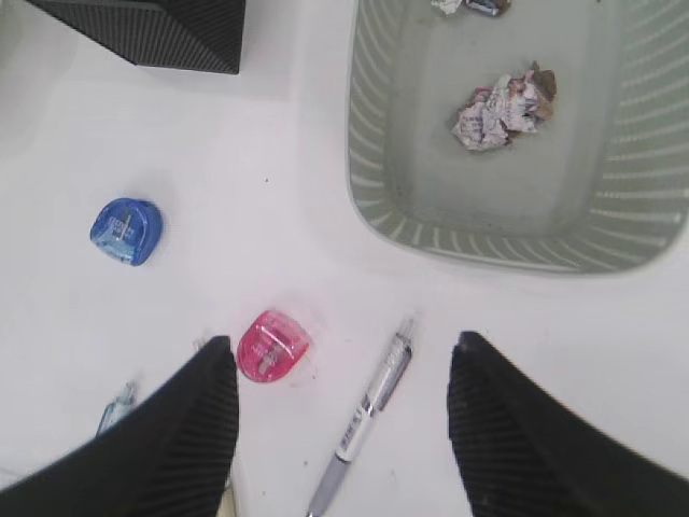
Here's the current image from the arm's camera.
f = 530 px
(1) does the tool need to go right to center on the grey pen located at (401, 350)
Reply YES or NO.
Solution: YES
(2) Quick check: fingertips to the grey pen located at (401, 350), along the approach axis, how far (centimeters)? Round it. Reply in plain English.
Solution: Projected onto the approach axis, the distance from the fingertips to the grey pen located at (401, 350) comes to 16 cm.
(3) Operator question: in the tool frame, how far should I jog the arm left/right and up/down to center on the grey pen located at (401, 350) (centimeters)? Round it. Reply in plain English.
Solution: Aligning the claw with the grey pen located at (401, 350) in the end effector's frame takes 4 cm right and 12 cm down.
